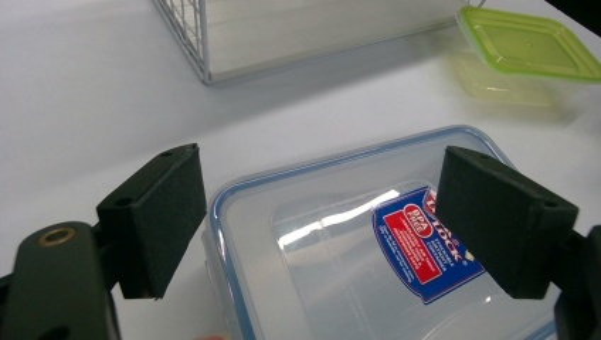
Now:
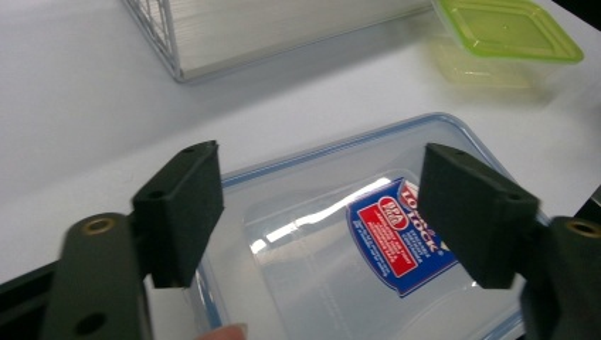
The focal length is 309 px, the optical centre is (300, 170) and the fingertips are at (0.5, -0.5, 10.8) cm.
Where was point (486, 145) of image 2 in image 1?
[510, 159]
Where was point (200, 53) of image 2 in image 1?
[229, 57]
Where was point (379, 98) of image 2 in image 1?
[401, 109]
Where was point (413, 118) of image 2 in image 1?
[436, 129]
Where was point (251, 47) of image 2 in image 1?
[278, 54]
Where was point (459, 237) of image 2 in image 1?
[487, 245]
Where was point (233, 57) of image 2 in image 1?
[260, 62]
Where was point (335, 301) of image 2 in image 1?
[360, 303]
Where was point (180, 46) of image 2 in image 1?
[211, 49]
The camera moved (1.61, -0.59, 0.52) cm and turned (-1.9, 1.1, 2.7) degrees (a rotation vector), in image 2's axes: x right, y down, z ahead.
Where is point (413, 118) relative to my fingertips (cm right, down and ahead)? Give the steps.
Match in image 1: (436, 129)
Lens distortion: small, but the shift is too small to rely on once the turn is undone
Depth by eye ≈ 30.0 cm
Right of the camera = (x - centre x) * depth / focal length = (413 - 300) * 30.0 / 309 = 11.0 cm
Down from the camera = (y - centre y) * depth / focal length = (118 - 170) * 30.0 / 309 = -5.0 cm
From the fingertips = (right, down, depth) - fingertips = (11.0, -5.0, 30.0) - (0.5, -0.5, 10.8) = (10.5, -4.5, 19.2) cm
If I closed now, would that point be between the fingertips? no
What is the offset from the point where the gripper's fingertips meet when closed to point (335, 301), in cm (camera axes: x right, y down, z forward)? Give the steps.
Match in image 1: (360, 303)
Lens distortion: small
Corrected for the turn = (360, 303) rotated by (1.9, -1.1, -2.7) degrees = (359, 288)
Parallax in x = 359 - 335 = 24 px
Pixels from centre = 359 - 300 = 59 px
Depth = (focal length * move right - pixels from centre * move ahead) / parallax = (309 * 1.61 - 59 * 0.52) / 24 = (497.49 - 30.68) / 24 = 466.81 / 24 = 19.5 cm
Right of the camera = (x - centre x) * depth / focal length = (335 - 300) * 19.5 / 309 = 2.2 cm
Down from the camera = (y - centre y) * depth / focal length = (301 - 170) * 19.5 / 309 = 8.3 cm
From the fingertips = (right, down, depth) - fingertips = (2.2, 8.3, 19.5) - (0.5, -0.5, 10.8) = (1.7, 8.8, 8.7) cm
If I closed now, would that point be between the fingertips? no
